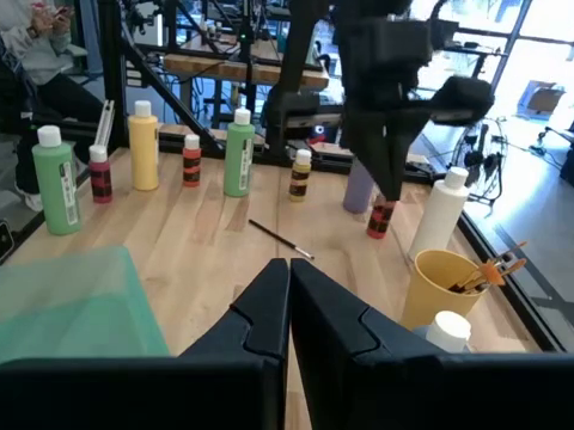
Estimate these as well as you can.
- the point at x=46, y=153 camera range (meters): 0.508
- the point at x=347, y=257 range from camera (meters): 0.633
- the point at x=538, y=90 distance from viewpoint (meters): 4.640
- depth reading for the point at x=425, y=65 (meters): 0.321
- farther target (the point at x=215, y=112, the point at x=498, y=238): point at x=215, y=112
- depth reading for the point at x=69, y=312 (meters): 0.450
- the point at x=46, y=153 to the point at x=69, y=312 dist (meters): 0.221
